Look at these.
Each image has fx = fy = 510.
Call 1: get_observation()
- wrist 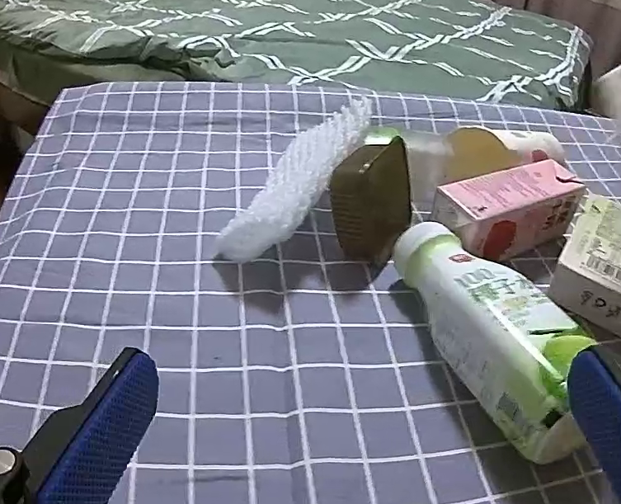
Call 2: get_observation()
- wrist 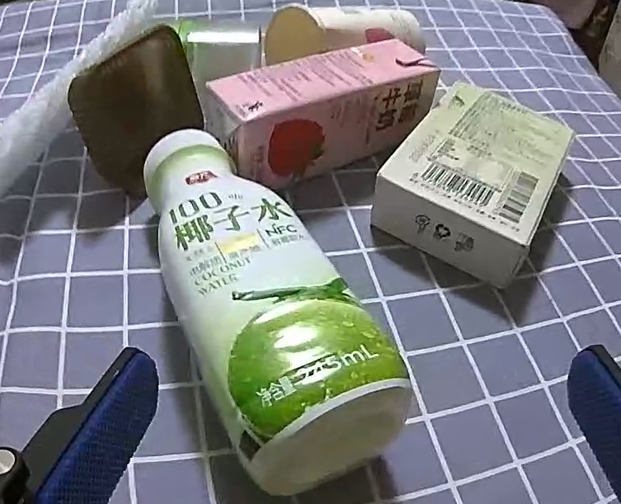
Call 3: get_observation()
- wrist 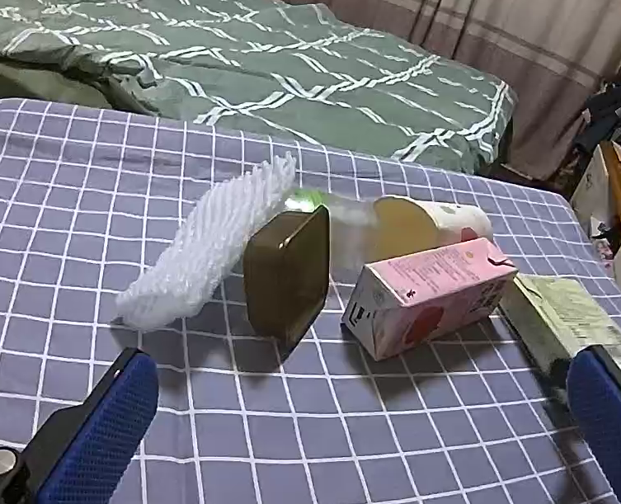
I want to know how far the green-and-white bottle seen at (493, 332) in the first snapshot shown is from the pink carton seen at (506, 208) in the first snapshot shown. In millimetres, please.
110 millimeters.
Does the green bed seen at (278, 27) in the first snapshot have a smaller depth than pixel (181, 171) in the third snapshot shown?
Nope.
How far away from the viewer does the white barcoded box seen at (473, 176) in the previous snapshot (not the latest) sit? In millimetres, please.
218 millimeters.
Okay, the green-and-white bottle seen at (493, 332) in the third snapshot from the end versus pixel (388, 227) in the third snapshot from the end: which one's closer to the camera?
The green-and-white bottle seen at (493, 332) in the third snapshot from the end.
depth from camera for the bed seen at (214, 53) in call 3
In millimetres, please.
1275 millimeters.
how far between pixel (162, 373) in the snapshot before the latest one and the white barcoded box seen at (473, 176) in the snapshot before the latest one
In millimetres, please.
155 millimeters.
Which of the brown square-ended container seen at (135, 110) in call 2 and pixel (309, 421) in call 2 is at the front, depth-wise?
Pixel (309, 421) in call 2.
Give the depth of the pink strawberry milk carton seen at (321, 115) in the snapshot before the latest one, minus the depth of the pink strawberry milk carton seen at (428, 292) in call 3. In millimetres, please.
-62 millimeters.
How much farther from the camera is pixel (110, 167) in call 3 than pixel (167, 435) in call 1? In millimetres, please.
168 millimeters.
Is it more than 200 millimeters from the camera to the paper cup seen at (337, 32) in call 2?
Yep.
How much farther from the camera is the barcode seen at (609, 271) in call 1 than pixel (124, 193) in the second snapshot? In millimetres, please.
40 millimeters.
